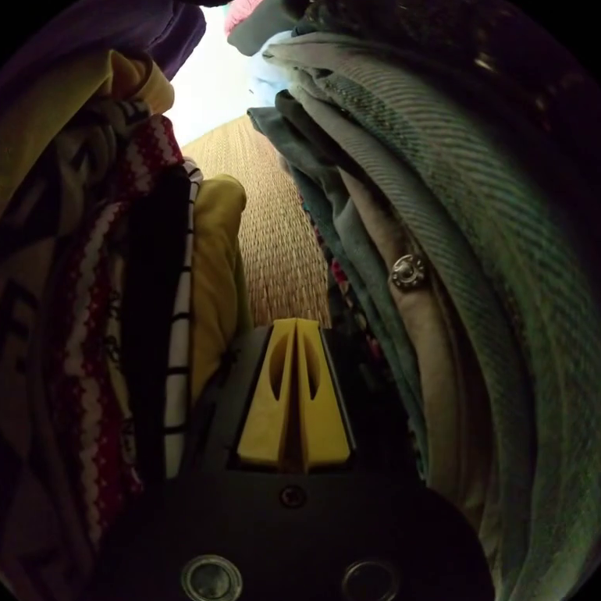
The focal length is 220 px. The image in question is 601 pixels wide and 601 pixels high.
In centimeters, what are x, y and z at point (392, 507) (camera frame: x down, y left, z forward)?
(4.9, -2.3, 3.5)

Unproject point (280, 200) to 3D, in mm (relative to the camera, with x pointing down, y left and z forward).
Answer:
(-135, 26, 282)

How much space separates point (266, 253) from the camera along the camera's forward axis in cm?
26.5

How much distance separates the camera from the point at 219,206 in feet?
0.50

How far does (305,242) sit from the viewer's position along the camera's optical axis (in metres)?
0.26

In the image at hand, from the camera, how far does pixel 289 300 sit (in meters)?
0.24

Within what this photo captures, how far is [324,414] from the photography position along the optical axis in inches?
2.64

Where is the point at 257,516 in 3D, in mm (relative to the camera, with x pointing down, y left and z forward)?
(49, 10, 34)

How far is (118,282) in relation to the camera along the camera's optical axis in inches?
3.71

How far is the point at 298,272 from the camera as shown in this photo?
247 millimetres

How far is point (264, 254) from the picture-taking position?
26.4cm

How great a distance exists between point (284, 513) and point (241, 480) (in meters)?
0.01

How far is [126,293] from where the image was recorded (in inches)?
3.81
